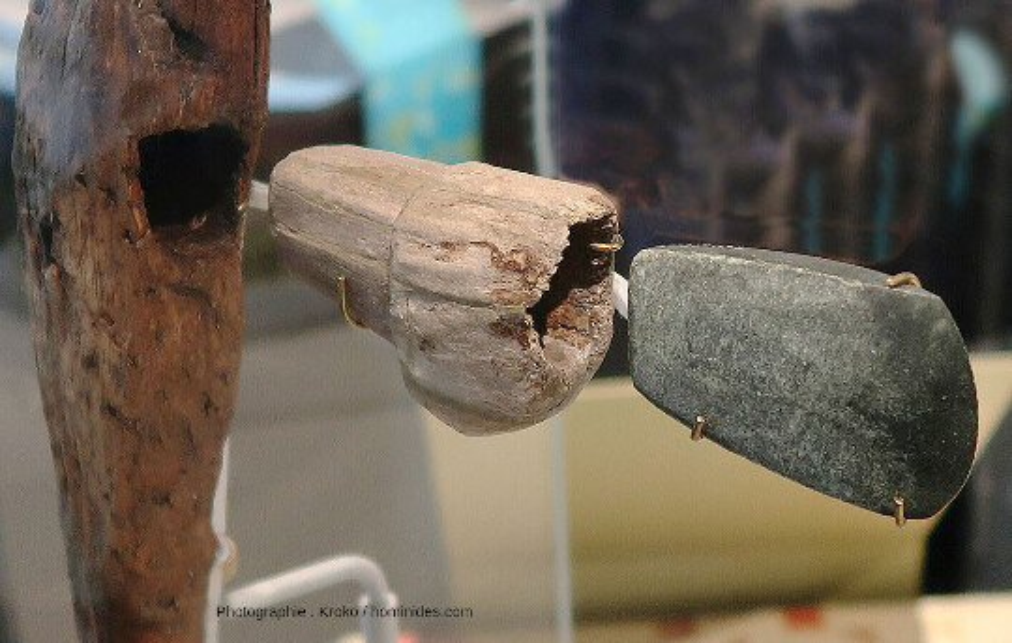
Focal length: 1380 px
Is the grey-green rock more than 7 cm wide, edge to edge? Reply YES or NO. NO
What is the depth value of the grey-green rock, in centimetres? Roughly 28.8 cm from the viewpoint.
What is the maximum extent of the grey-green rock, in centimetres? Around 8.0 cm long.
